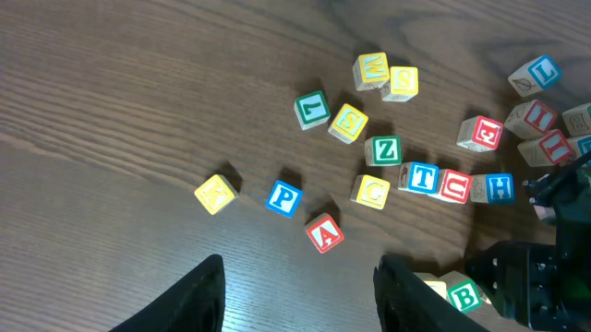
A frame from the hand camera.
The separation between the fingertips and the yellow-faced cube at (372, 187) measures 9.1 in.
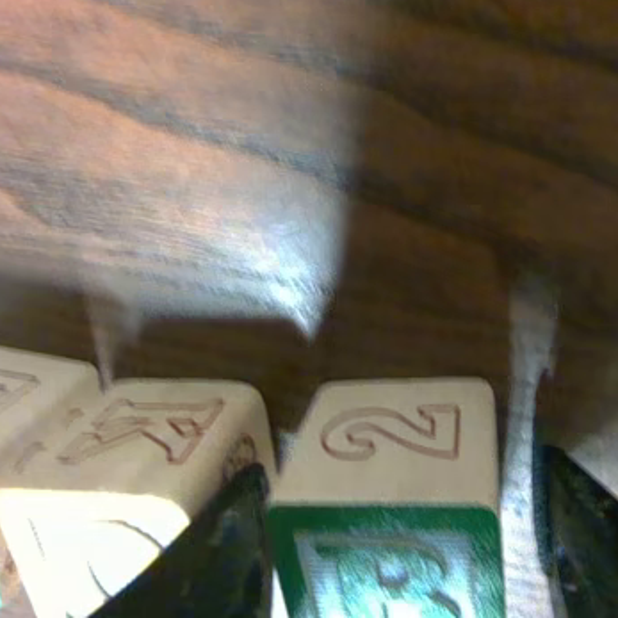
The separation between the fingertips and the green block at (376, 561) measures 0.8 in.
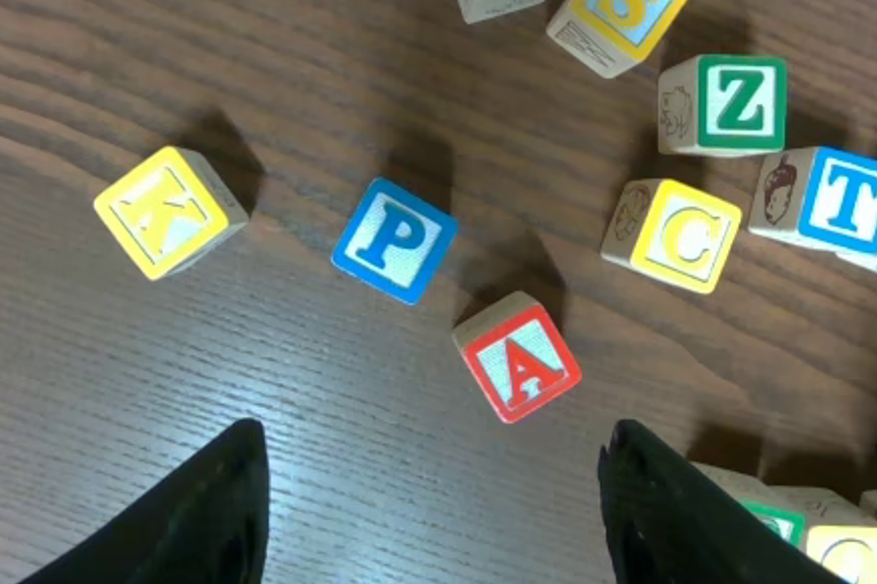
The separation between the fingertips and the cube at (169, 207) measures 5.2 in.
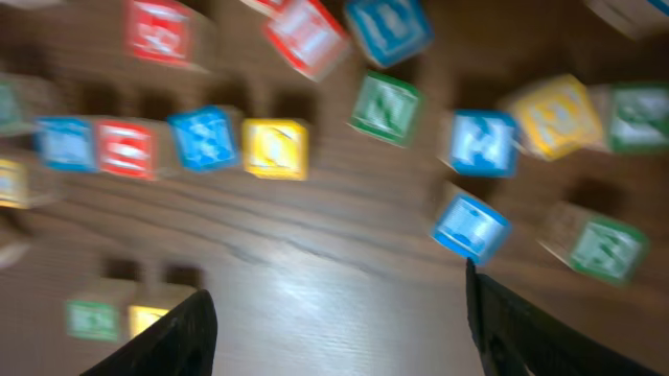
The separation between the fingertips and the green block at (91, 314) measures 8.2 in.
